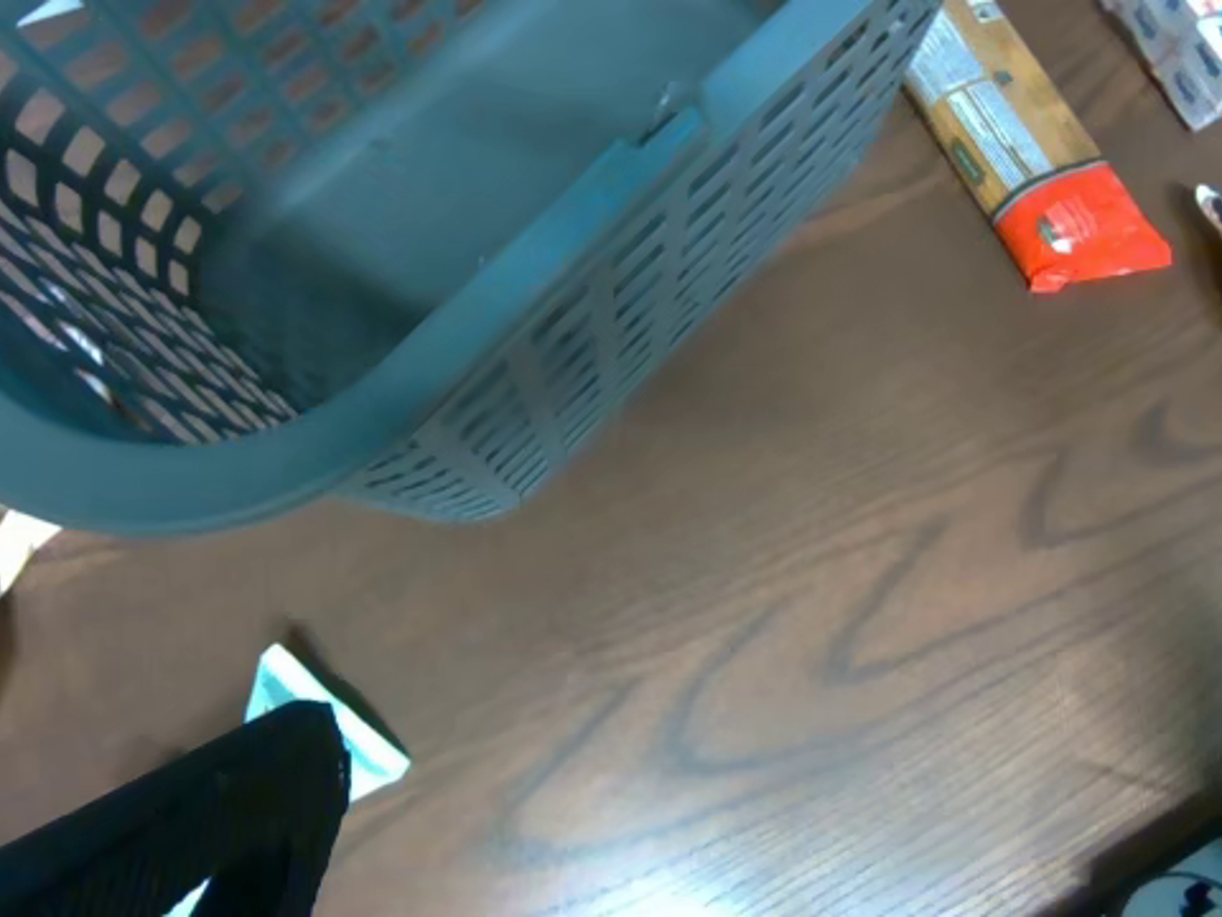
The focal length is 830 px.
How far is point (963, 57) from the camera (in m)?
0.517
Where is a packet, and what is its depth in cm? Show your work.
Location: (1073, 227)
Edges: (970, 194), (1076, 119)
Size in the image = sqrt((1076 - 970)**2 + (194 - 119)**2) = 130 px
True size ~ 8.3 cm
Distance = focal length * true size / size in the image = 830 * 8.3 / 130 = 53.0 cm
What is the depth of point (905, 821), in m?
0.424
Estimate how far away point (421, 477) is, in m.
0.276
